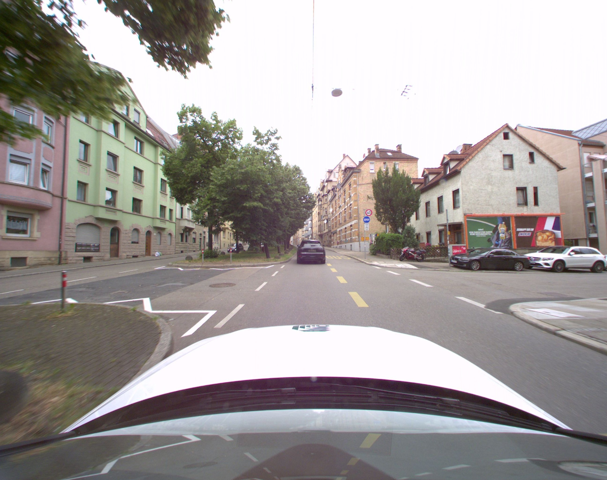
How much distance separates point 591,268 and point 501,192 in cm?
724

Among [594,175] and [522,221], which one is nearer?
[522,221]

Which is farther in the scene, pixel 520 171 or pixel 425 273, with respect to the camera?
pixel 520 171

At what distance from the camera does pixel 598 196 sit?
766 inches

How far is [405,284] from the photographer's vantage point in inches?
319

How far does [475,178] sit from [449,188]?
2004mm

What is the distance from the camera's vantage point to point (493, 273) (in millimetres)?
12131

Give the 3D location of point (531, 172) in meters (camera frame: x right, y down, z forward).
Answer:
(18.13, -5.32, 18.41)

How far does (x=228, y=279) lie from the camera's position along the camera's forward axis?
9031 millimetres

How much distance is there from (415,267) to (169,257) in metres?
25.3

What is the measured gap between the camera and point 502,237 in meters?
18.1

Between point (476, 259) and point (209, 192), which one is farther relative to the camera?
point (209, 192)

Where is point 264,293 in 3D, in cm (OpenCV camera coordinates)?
(-127, 157, 662)

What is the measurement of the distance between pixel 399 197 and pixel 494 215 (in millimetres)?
7328

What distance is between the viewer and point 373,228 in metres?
33.4

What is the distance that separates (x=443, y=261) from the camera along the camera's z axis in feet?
58.4

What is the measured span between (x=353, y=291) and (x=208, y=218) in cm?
1313

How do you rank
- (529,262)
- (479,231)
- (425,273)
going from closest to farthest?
(425,273)
(529,262)
(479,231)

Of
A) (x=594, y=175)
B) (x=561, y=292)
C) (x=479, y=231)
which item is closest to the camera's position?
(x=561, y=292)

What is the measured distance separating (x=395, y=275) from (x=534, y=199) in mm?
17172

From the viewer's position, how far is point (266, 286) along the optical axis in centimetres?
774

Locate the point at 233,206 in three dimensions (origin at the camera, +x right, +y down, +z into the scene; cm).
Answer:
(-528, -224, 1607)

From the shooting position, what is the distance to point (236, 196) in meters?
16.6
